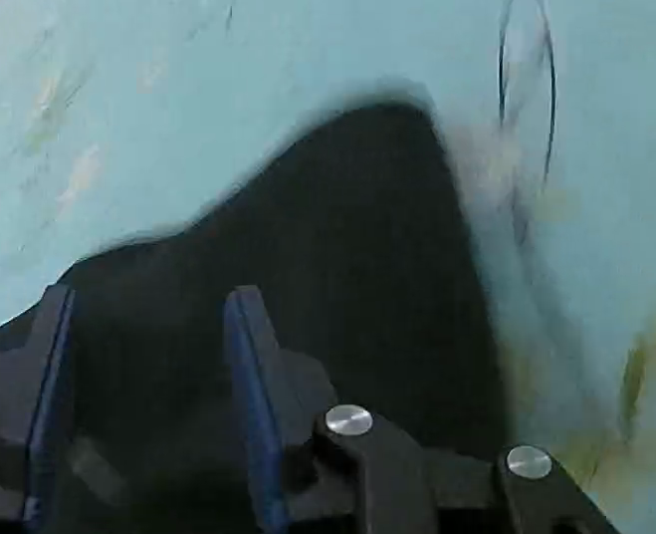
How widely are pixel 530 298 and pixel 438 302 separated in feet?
0.111

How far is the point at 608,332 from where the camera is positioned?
0.552 feet

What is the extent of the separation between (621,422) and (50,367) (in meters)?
0.151

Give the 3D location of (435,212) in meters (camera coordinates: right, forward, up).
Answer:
(0.033, 0.185, 0.015)

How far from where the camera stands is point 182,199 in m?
0.333

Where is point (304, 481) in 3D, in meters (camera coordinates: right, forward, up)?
(-0.002, 0.080, -0.029)

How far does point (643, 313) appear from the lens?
0.162 meters

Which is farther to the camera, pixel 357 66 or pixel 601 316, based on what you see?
pixel 357 66

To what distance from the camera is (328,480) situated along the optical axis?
3.15 inches

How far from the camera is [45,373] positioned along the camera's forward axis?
0.087m

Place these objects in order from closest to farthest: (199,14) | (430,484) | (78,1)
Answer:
(430,484) < (199,14) < (78,1)

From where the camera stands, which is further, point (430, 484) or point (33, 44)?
point (33, 44)

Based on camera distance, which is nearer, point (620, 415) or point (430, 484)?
point (430, 484)

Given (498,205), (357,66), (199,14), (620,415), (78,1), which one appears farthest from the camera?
(78,1)

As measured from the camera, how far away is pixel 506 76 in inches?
8.34

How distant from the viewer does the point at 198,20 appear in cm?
39.2

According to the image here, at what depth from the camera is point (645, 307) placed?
0.531 ft

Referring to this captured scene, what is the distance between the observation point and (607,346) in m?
0.168

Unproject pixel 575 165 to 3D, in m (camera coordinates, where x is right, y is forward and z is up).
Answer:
(0.082, 0.186, 0.028)

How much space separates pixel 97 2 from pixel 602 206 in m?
0.547

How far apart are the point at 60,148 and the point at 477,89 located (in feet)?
1.269

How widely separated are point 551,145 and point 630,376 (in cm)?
7.8

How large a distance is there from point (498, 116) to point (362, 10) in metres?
0.109
